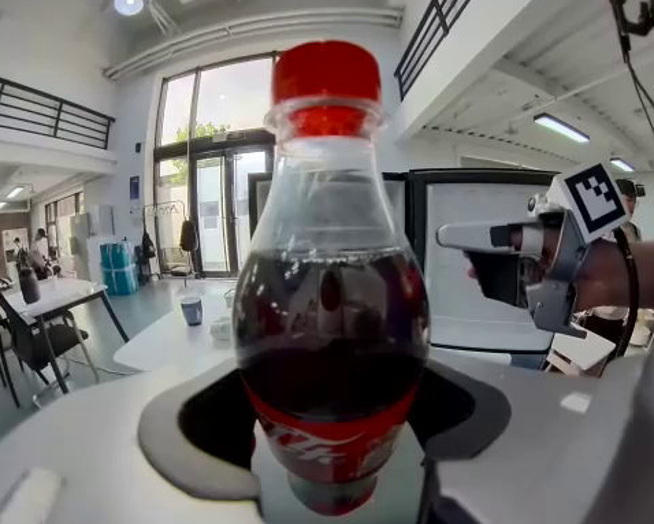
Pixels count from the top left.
Operator: For this image, determine the depth of the point at (255, 339).
Robot: 0.08 m
Operator: Please tell me whether the point at (173, 257) or the point at (152, 307) is farther from the camera.
Robot: the point at (173, 257)
Operator: Find the cola bottle. Give the pixel, then the depth in metres.
Robot: (327, 309), 0.07 m
